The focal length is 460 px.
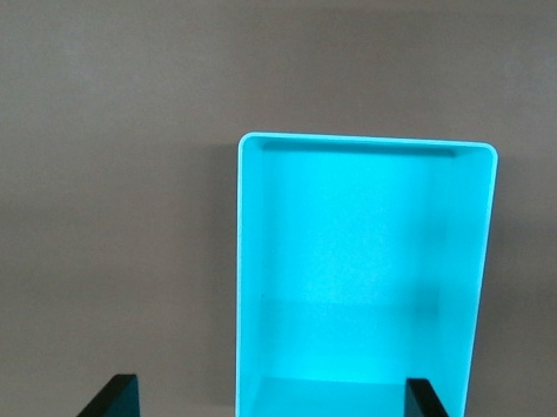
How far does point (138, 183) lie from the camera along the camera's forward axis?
1.784 feet

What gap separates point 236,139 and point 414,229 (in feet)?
0.754

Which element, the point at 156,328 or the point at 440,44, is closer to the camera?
the point at 440,44

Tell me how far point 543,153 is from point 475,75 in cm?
11.8

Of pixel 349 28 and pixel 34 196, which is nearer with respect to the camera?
pixel 349 28

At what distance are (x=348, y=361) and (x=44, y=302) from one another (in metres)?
0.388

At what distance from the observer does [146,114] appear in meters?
0.529

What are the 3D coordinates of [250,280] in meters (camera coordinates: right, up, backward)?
(-0.030, -0.078, -0.496)

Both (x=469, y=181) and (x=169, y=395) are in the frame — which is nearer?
(x=469, y=181)

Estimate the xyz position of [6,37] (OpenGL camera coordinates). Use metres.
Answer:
(-0.303, 0.191, -0.528)

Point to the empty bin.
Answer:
[368,145]

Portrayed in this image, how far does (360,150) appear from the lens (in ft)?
1.683

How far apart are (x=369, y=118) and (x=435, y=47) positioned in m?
0.102

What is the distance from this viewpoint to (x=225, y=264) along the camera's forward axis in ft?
1.810

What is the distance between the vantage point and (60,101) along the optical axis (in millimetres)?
535

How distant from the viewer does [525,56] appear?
1.575 ft

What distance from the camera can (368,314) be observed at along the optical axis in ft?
1.785

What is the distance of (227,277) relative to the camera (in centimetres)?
55.4
